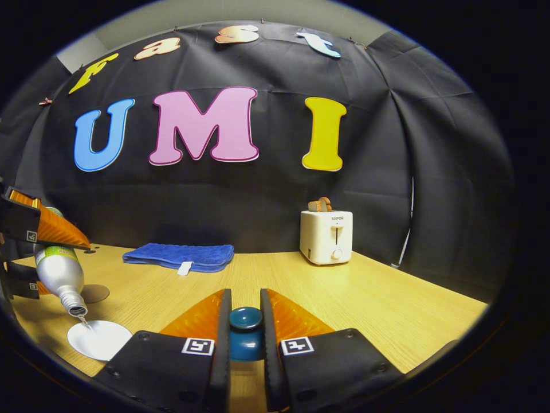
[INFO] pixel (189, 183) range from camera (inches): 22.0
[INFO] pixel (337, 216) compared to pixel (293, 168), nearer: pixel (337, 216)
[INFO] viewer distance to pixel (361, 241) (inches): 25.0
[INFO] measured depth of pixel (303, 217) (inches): 24.6
